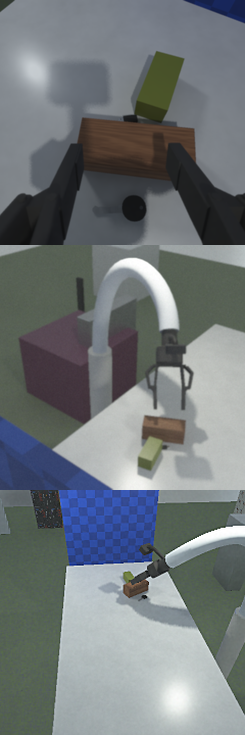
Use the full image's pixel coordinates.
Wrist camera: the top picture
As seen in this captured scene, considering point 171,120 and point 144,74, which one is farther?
point 144,74

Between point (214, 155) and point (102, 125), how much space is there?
0.144 meters

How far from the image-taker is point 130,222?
0.210 m

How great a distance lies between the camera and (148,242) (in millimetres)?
204

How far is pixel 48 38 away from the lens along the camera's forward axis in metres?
0.314

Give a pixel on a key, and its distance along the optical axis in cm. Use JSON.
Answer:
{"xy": [126, 208], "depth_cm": 21.3}

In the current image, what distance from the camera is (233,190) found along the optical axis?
227 millimetres

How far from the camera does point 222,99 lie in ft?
0.900

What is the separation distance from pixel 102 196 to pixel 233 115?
19.7 centimetres

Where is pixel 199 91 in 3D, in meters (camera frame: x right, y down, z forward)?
(0.106, -0.043, 0.278)

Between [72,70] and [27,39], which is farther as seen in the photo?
[27,39]

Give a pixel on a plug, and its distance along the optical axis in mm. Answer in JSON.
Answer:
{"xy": [129, 118], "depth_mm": 251}

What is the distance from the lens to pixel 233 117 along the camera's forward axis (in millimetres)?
263

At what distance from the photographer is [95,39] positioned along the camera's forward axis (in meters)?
0.315

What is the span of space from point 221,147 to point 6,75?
1.038 ft

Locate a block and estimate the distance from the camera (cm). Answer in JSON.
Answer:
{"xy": [131, 147], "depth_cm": 19.2}

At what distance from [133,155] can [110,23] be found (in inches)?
9.74

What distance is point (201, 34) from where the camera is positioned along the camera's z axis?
12.65 inches

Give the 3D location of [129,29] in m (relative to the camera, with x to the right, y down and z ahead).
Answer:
(0.011, -0.155, 0.324)

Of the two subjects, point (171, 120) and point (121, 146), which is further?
point (171, 120)
